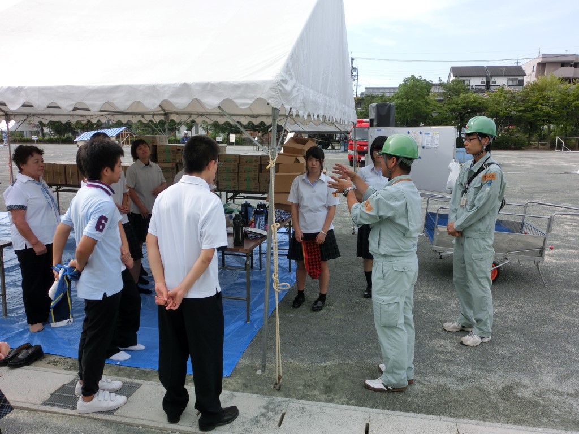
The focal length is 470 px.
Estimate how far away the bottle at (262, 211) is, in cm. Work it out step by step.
Edge pixels: (265, 203), (265, 221)
True size parallel to the image plane ≈ 19.8 cm
Size in pixels = 221 − 203 = 18 px
Depth = focal length × true size / size in pixels = 470 × 19.8 / 18 = 517.0 cm
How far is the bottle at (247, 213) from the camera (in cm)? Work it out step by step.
Edge pixels: (248, 201), (246, 225)
True size parallel to the image plane ≈ 26.9 cm
Size in pixels = √((248 − 246)² + (225 − 201)²) = 24 px
Depth = focal length × true size / size in pixels = 470 × 26.9 / 24 = 526.8 cm
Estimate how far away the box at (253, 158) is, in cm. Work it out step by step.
Edge pixels: (239, 158), (268, 159)
True size parallel to the image plane ≈ 51.9 cm
Size in pixels = √((268 − 239)² + (159 − 158)²) = 29 px
Depth = focal length × true size / size in pixels = 470 × 51.9 / 29 = 841.1 cm
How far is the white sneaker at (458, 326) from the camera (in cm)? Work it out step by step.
Edge pixels: (442, 327), (471, 327)
True size parallel to the image plane ≈ 26.7 cm
Size in pixels = 471 − 442 = 29 px
Depth = focal length × true size / size in pixels = 470 × 26.7 / 29 = 432.7 cm
